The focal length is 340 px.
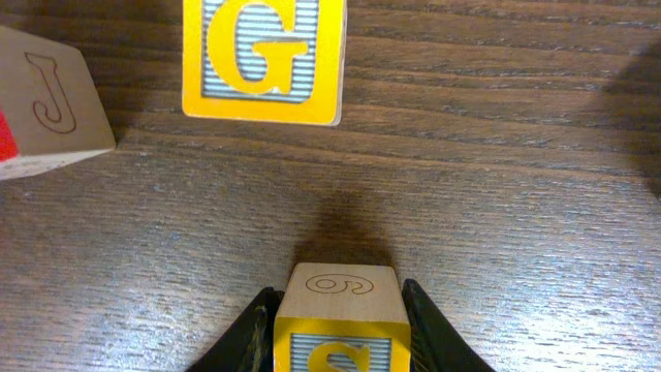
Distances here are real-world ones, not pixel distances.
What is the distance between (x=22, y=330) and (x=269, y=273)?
9.2cm

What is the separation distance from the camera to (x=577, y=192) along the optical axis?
0.318ft

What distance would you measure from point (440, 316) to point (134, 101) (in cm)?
10.4

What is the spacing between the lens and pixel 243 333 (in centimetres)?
6.7

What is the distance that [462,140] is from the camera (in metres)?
0.097

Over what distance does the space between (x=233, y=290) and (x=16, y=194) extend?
7.8 centimetres

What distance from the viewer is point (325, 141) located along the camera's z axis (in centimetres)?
10.0

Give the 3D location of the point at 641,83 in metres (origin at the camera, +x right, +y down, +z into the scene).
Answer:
(0.085, -0.028, 0.091)

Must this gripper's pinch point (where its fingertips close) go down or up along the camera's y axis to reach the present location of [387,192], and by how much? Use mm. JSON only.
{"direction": "up", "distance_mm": 32}

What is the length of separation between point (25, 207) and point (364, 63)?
0.390 feet

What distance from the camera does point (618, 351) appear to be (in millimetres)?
103

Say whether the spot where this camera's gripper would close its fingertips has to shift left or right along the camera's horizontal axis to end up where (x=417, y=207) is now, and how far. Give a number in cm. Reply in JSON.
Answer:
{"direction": "right", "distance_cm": 2.7}

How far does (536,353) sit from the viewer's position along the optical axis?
105mm

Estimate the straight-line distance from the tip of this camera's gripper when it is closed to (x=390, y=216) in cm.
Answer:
3.2

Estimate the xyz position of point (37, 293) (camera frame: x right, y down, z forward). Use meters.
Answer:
(-0.101, 0.037, 0.114)

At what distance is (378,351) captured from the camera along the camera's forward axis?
0.235 feet

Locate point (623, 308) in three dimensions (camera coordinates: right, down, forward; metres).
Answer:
(0.089, 0.037, 0.101)

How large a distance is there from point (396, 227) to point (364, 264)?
15 mm

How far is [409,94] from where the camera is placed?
9.6 cm

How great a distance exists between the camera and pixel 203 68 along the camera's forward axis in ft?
0.229

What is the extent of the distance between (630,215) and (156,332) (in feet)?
0.503

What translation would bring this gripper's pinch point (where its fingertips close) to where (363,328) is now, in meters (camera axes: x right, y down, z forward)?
(0.008, -0.004, -0.024)
